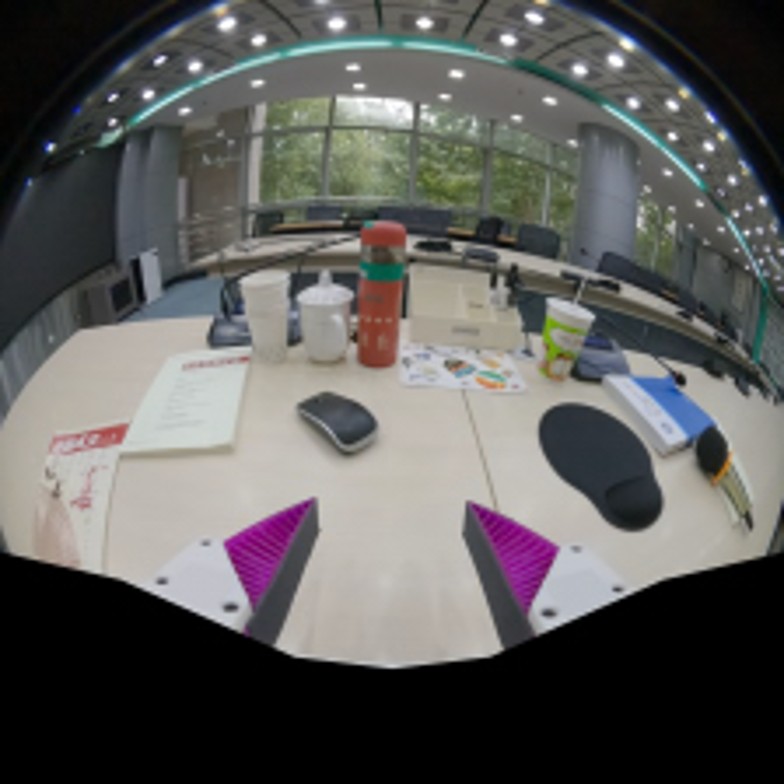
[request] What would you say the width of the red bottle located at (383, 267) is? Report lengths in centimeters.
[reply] 6.0
